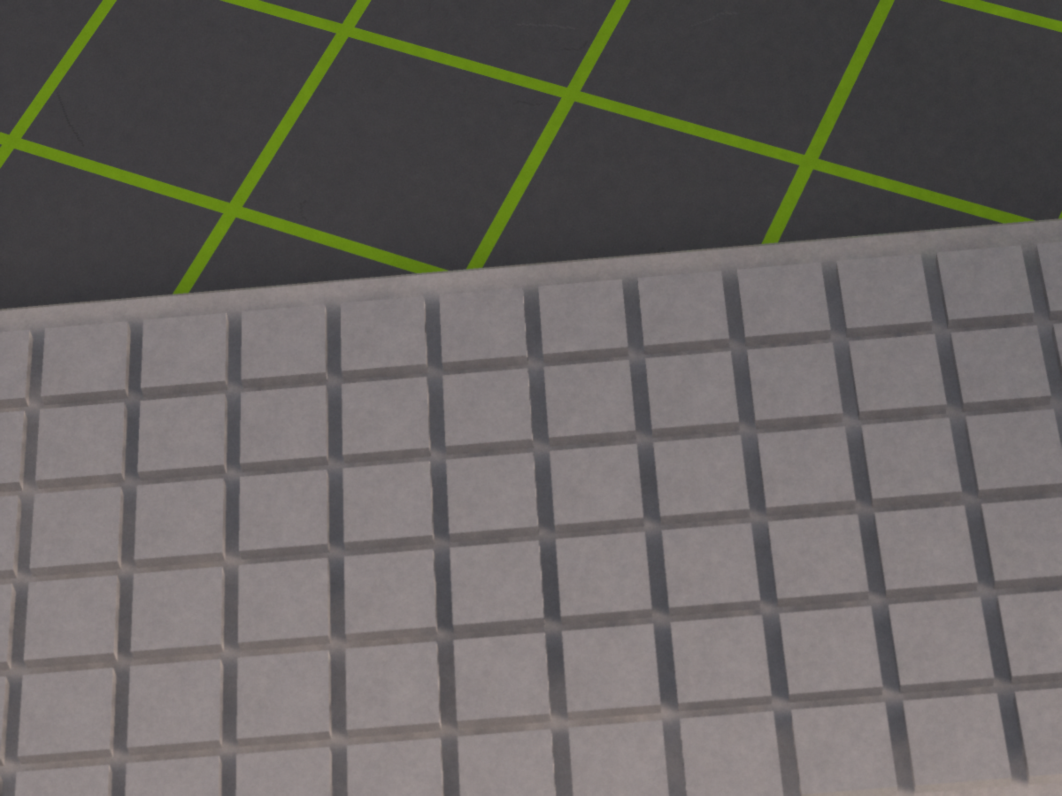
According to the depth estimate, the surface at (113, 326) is 20.2 in from the camera.
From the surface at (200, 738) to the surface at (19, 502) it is 2.5 in.
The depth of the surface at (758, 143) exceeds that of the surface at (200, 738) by 3.5 in.
